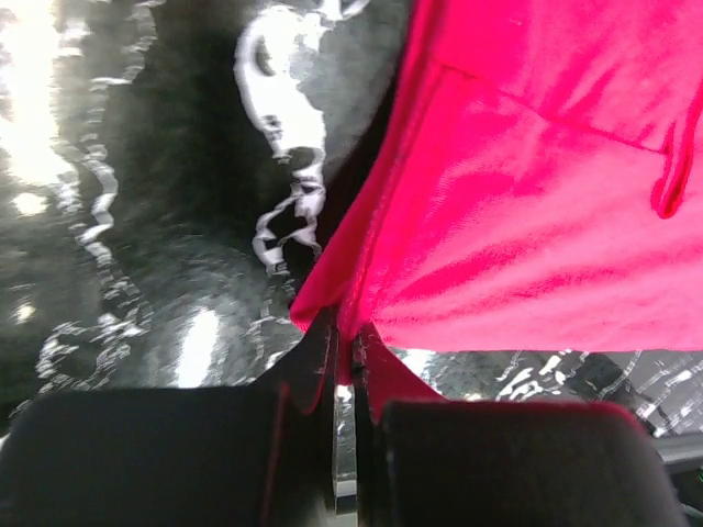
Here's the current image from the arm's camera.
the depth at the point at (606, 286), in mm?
Approximately 185 millimeters
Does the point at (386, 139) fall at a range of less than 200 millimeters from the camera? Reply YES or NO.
YES
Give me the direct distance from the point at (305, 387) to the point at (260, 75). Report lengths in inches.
Approximately 2.9 inches
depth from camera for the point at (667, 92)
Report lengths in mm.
Approximately 138 millimeters
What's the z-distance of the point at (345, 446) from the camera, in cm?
Approximately 21.4 centimeters
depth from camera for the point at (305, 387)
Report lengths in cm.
Approximately 8.2 centimeters
